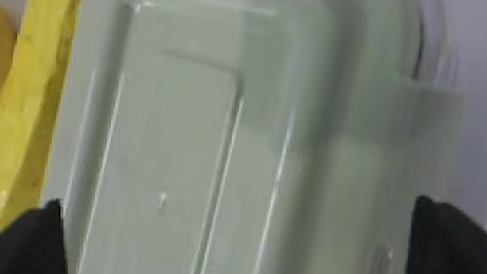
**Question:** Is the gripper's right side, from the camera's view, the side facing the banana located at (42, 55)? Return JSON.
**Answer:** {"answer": "no"}

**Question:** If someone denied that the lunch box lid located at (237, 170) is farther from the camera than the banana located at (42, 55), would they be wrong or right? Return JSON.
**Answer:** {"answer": "right"}

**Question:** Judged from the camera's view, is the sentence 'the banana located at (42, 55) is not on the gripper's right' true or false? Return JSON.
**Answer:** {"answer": "true"}

